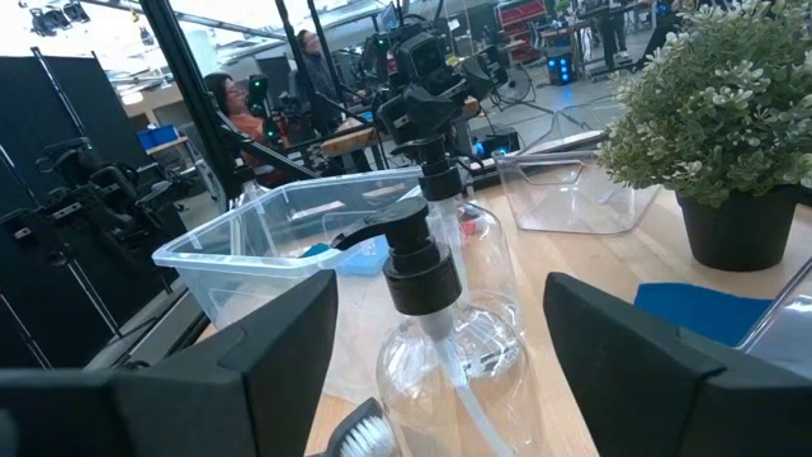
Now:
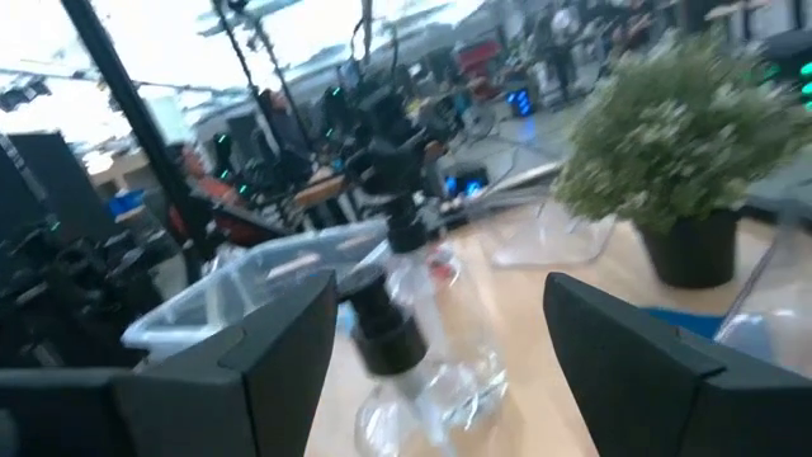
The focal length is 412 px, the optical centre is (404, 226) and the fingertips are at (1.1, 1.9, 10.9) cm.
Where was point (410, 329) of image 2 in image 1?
[446, 269]
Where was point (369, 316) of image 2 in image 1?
[404, 252]
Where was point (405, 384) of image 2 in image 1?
[432, 325]
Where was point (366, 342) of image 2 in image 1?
[396, 277]
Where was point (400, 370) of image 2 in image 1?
[429, 310]
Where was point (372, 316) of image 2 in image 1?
[407, 252]
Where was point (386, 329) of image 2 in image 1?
[419, 268]
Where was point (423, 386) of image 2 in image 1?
[451, 329]
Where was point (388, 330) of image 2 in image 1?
[422, 269]
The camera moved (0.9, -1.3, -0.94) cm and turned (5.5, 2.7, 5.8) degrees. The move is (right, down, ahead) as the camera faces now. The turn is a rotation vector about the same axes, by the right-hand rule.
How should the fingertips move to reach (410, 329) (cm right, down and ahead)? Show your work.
Match in image 1: (446, 269)
Lens distortion: small
With the camera's turn undone = (446, 269) rotated by (-5.5, -2.7, -5.8) degrees = (433, 306)
Parallax in x = 433 - 410 = 23 px
Pixels from centre = 433 - 404 = 29 px
Depth = (focal length * move right - pixels from centre * move ahead) / parallax = (412 * 0.9 - 29 * (-0.94)) / 23 = (370.8 - (-27.26)) / 23 = 398.06 / 23 = 17.3 cm
Right of the camera = (x - centre x) * depth / focal length = (410 - 404) * 17.3 / 412 = 0.3 cm
Down from the camera = (y - centre y) * depth / focal length = (329 - 226) * 17.3 / 412 = 4.3 cm
From the fingertips = (right, down, depth) - fingertips = (0.3, 4.3, 17.3) - (1.1, 1.9, 10.9) = (-0.8, 2.4, 6.4) cm
Between the fingers? no
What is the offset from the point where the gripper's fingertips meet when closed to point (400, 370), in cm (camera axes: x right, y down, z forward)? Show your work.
Match in image 1: (429, 310)
Lens distortion: small
With the camera's turn undone = (429, 310) rotated by (-5.5, -2.7, -5.8) degrees = (421, 350)
Parallax in x = 421 - 400 = 21 px
Pixels from centre = 421 - 404 = 17 px
Depth = (focal length * move right - pixels from centre * move ahead) / parallax = (412 * 0.9 - 17 * (-0.94)) / 21 = (370.8 - (-15.98)) / 21 = 386.78 / 21 = 18.4 cm
Right of the camera = (x - centre x) * depth / focal length = (400 - 404) * 18.4 / 412 = -0.2 cm
Down from the camera = (y - centre y) * depth / focal length = (370 - 226) * 18.4 / 412 = 6.4 cm
From the fingertips = (right, down, depth) - fingertips = (-0.2, 6.4, 18.4) - (1.1, 1.9, 10.9) = (-1.3, 4.5, 7.5) cm
Between the fingers? no
